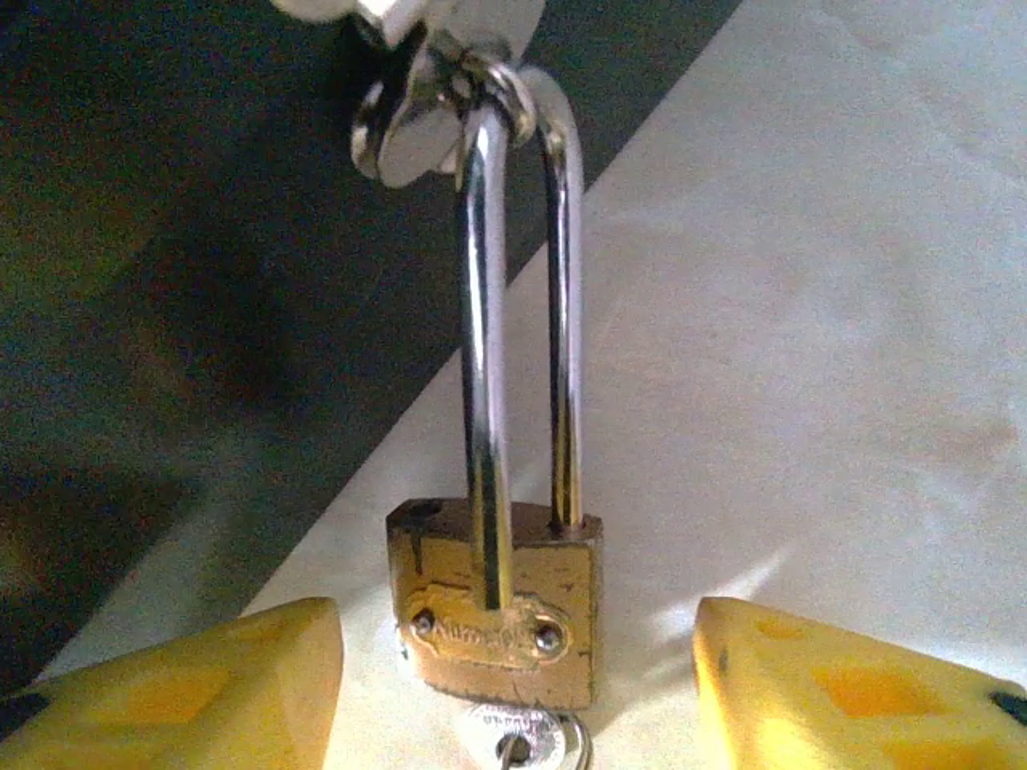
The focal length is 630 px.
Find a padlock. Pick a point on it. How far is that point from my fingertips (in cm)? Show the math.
Where the fingertips would meet: at (518, 630), depth ≈ 9.3 cm
Padlock: at (498, 581), depth ≈ 7.6 cm
Ahead = object depth - fingertip depth = 7.6 - 9.3 = -1.7 cm
Right of the fingertips ≈ -0.3 cm
Down from the fingertips ≈ -1.3 cm
Total distance = √(ahead² + right² + down²) = √((-1.7)² + (-0.3)² + (-1.3)²) = 2.2 cm
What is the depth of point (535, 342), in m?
0.110
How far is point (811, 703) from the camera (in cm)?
6.3
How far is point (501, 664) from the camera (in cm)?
8.7
